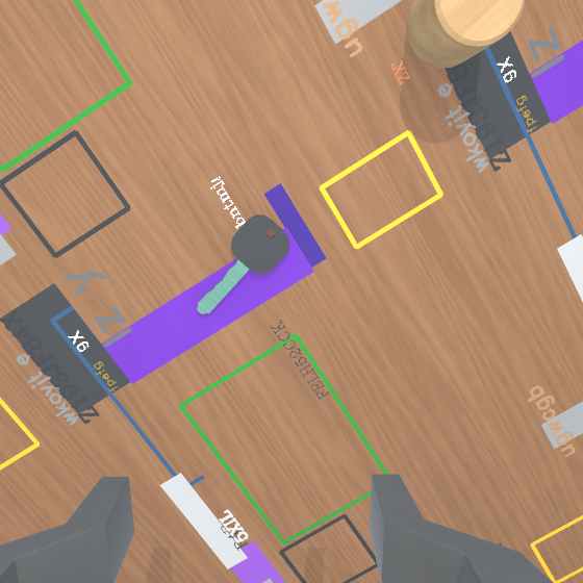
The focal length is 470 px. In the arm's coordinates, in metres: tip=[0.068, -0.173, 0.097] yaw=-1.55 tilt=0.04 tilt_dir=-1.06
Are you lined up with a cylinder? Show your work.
Cylinder: pixel (458, 28)
Where the gripper would land: (257, 366)
Error right in the image ~ 0.075 m
Error up in the image ~ 0.142 m
Image right, in the arm's axes = (cos(yaw), sin(yaw)) = (cos(-1.55), sin(-1.55)) = (0.021, -1.000)
Image up, in the arm's axes = (-sin(yaw), cos(yaw)) = (1.000, 0.021)
Move = error right * image right + error up * image up = 0.075 * (0.021, -1.000) + 0.142 * (1.000, 0.021) = (0.144, -0.072) m
Target = tip + move = (0.068, -0.173) + (0.144, -0.072) = (0.212, -0.245) m
Distance to move = sqrt(0.144**2 + (-0.072)**2) = 0.161 m
Lined up (within 0.02 m)? 0.161 >= 0.02, so no
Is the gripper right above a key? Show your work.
Key: pixel (249, 256)
Where the gripper would land: (257, 366)
Error right in the image ~ -0.003 m
Error up in the image ~ 0.055 m
Image right, in the arm's axes = (cos(yaw), sin(yaw)) = (cos(-1.55), sin(-1.55)) = (0.021, -1.000)
Image up, in the arm's axes = (-sin(yaw), cos(yaw)) = (1.000, 0.021)
Move = error right * image right + error up * image up = -0.003 * (0.021, -1.000) + 0.055 * (1.000, 0.021) = (0.055, 0.004) m
Target = tip + move = (0.068, -0.173) + (0.055, 0.004) = (0.123, -0.169) m
Distance to move = sqrt(0.055**2 + 0.004**2) = 0.055 m
Lined up (within 0.02 m)? 0.055 >= 0.02, so no
